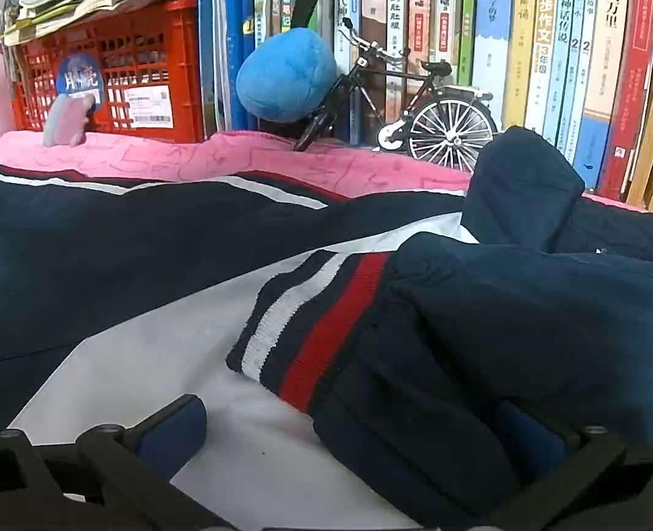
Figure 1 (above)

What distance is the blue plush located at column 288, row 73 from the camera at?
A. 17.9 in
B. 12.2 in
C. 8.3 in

B

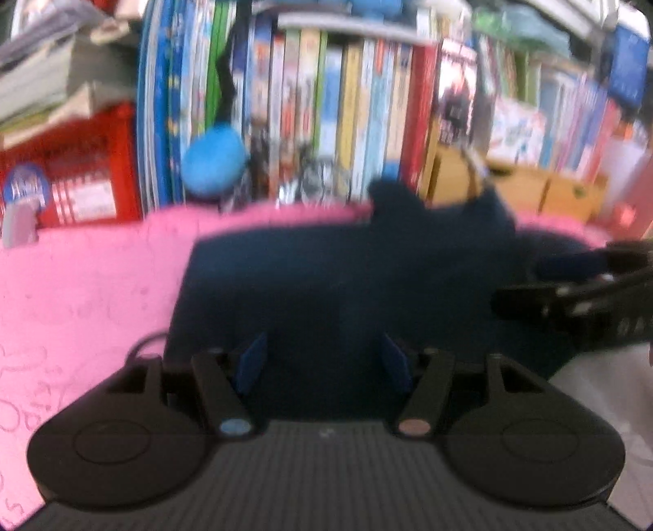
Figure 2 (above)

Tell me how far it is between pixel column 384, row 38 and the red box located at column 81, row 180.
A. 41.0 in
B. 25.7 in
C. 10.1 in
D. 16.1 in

D

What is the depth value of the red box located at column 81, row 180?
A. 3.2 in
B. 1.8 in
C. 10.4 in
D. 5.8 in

C

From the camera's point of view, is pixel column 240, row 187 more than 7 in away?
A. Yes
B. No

A

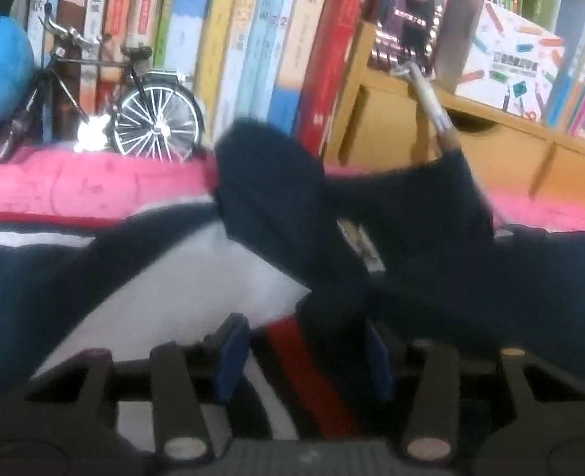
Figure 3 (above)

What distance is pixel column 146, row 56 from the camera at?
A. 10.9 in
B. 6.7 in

A

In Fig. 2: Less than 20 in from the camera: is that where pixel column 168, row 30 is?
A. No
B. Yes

B

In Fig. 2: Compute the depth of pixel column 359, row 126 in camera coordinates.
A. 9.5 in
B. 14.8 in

B

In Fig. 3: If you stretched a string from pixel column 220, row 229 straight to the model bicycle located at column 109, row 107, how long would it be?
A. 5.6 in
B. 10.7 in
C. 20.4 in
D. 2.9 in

A

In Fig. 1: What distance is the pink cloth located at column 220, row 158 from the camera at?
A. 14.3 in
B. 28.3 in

A

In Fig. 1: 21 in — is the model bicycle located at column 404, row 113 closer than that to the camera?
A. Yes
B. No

A

